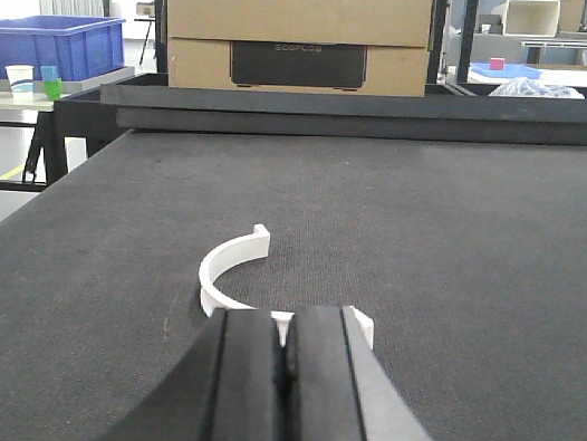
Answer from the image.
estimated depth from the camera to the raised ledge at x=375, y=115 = 98 cm
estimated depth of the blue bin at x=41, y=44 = 147 cm
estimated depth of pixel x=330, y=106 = 97 cm
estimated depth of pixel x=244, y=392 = 8 cm
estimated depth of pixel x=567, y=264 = 55 cm
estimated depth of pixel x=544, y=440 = 33 cm
